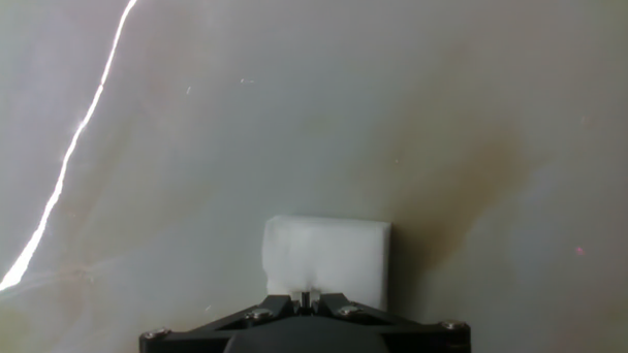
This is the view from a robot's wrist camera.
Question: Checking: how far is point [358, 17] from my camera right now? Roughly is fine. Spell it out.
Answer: twenty-six centimetres

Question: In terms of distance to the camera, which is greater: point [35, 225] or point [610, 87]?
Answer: point [35, 225]

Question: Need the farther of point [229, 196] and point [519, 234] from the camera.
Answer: point [229, 196]

